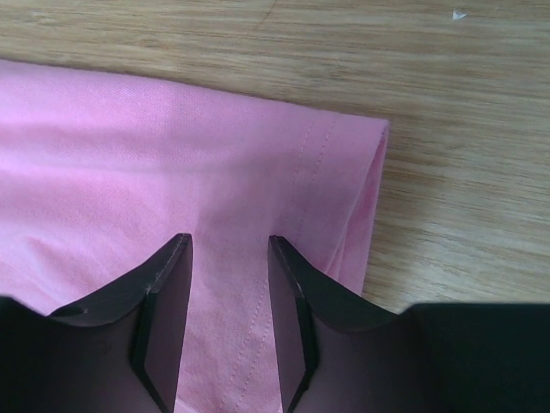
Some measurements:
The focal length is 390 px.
Q: I need to center on the pink cloth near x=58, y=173. Shift left or right?
A: left
Q: What's the forward offset of the pink cloth from the fingertips along the tool axis? In inches, please. Number only.
A: 1.7
